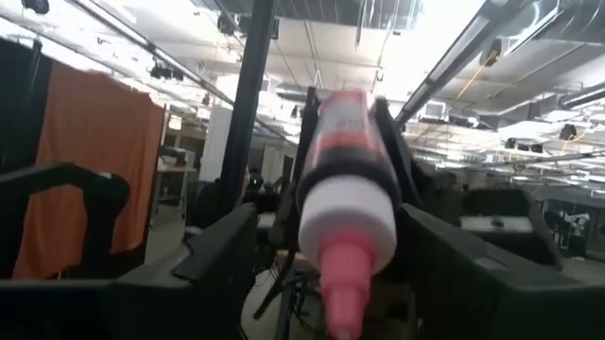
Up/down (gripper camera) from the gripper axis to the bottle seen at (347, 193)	Up.
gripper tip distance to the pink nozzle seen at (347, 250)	1 in.
